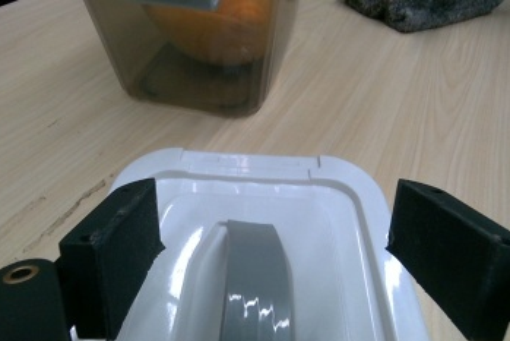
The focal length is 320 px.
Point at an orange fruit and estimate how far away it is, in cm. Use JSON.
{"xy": [219, 35], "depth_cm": 20.2}
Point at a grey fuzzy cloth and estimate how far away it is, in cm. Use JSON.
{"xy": [409, 15], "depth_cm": 35.5}
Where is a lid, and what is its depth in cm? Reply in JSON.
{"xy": [311, 195], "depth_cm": 19.3}
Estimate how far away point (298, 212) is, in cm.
18.2
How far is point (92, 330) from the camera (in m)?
0.067
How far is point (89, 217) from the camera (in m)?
0.074
